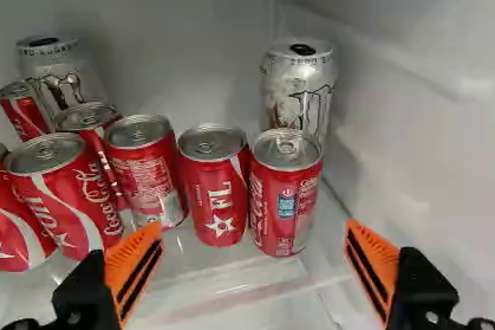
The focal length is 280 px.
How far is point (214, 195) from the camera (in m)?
0.22
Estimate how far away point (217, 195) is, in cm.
22.0
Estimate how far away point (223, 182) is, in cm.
21.3
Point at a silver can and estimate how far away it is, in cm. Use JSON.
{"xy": [298, 92], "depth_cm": 22.5}
